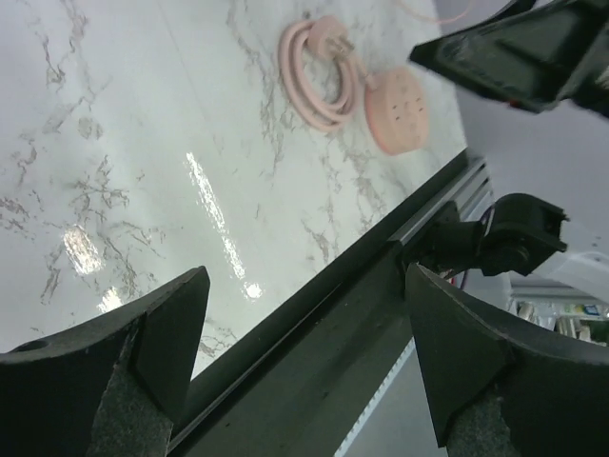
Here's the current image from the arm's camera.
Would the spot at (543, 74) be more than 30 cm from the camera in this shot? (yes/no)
No
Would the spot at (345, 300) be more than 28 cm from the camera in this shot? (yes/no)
Yes
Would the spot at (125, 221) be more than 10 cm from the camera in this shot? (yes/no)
Yes
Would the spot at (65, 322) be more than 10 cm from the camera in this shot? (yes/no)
Yes
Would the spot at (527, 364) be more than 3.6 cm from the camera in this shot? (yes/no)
Yes
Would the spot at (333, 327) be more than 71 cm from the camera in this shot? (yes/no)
No
